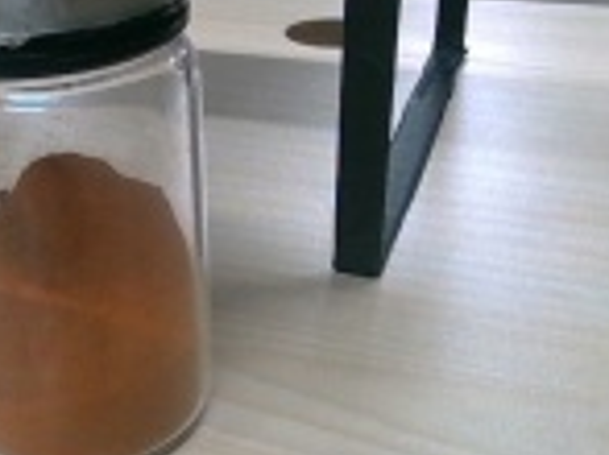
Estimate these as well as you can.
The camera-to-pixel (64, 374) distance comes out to 19 cm.
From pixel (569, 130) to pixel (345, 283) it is 16 cm.
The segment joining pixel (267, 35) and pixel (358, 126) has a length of 26 cm.
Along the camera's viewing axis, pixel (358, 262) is 30 cm out.
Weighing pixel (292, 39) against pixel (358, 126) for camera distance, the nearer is pixel (358, 126).
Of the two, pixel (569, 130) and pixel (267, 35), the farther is pixel (267, 35).
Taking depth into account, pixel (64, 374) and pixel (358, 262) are 13 cm apart.
